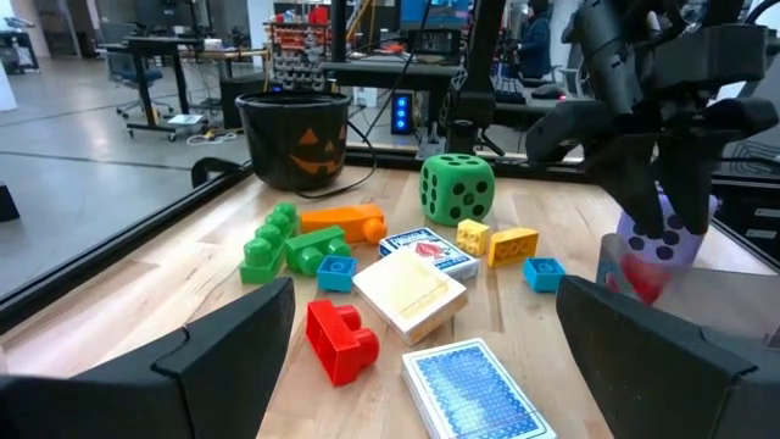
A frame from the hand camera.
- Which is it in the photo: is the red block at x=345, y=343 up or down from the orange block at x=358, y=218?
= down
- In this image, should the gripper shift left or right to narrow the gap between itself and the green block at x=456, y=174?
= right
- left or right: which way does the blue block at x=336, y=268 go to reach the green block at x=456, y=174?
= right
